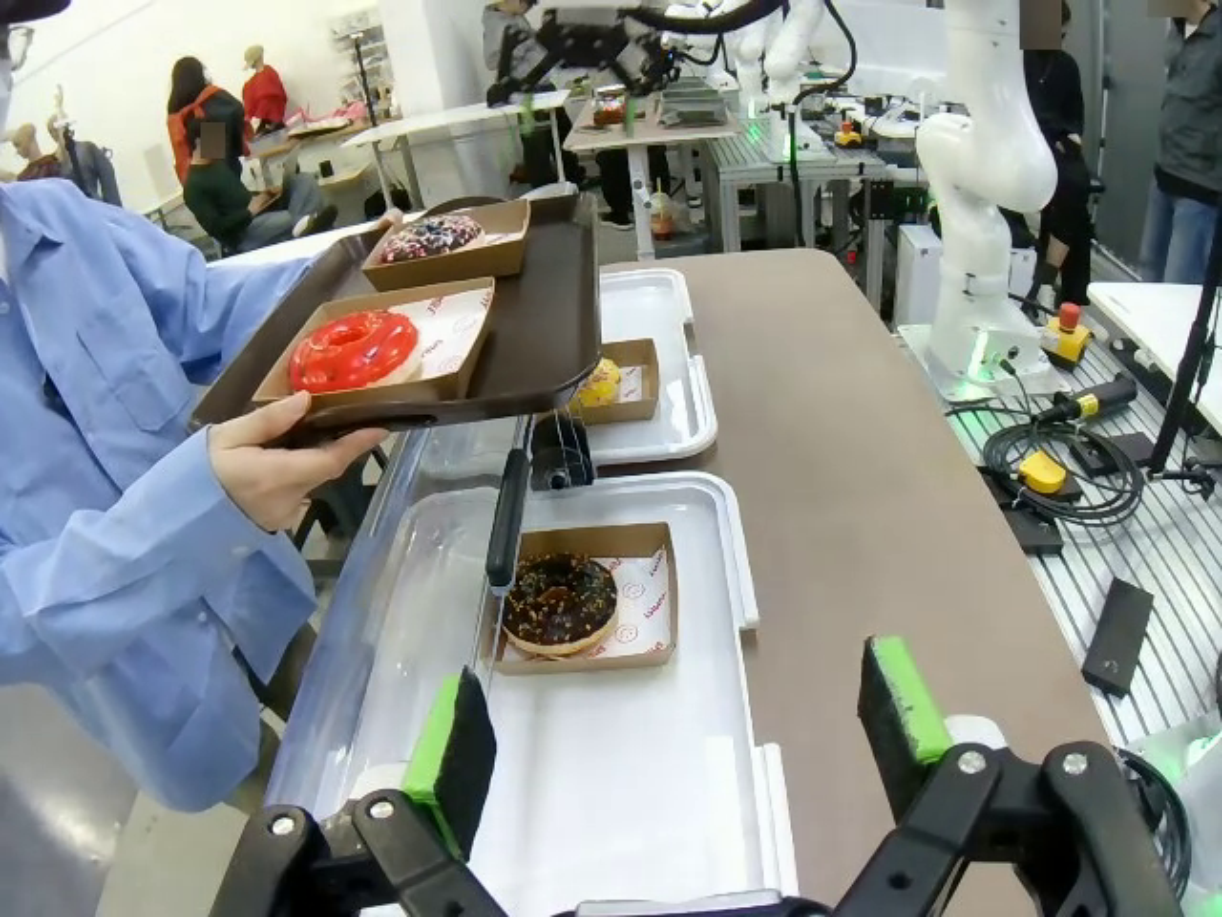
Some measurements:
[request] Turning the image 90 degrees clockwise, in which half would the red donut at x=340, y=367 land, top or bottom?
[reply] top
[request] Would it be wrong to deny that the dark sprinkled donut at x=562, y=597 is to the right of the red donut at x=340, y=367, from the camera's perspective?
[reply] yes
